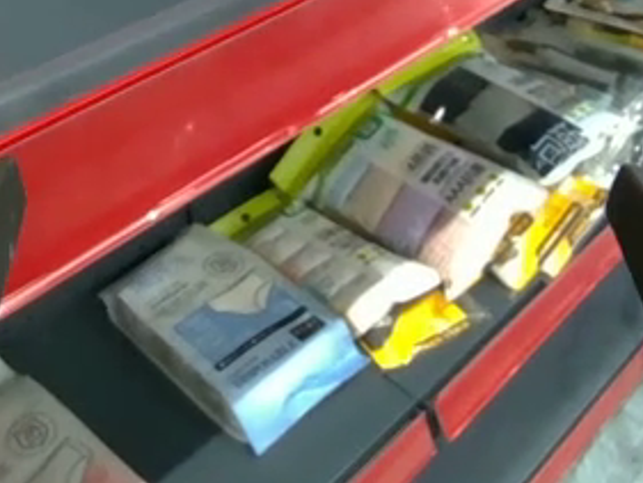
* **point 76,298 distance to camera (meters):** 0.680
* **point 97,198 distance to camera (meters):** 0.198
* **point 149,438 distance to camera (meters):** 0.582
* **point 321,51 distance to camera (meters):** 0.242
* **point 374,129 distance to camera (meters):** 0.752
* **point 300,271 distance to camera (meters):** 0.661
